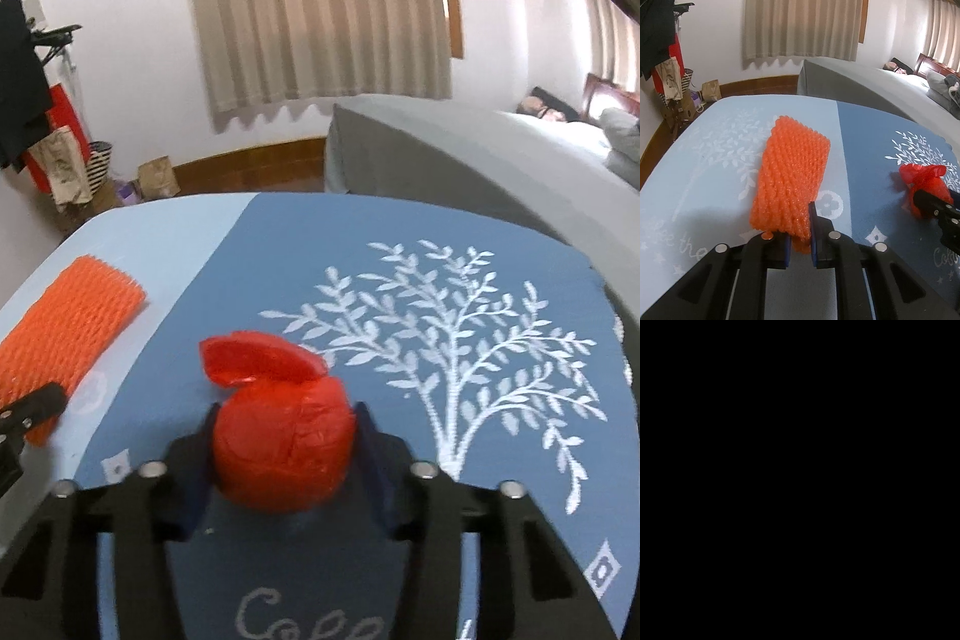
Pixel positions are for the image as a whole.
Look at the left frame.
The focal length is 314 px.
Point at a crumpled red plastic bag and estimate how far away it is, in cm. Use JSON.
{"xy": [284, 445], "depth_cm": 9.3}
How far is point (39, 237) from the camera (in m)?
1.084
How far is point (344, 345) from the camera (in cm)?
15.9
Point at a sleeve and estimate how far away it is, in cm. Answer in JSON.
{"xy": [68, 326], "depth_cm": 16.3}
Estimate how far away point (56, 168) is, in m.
0.832
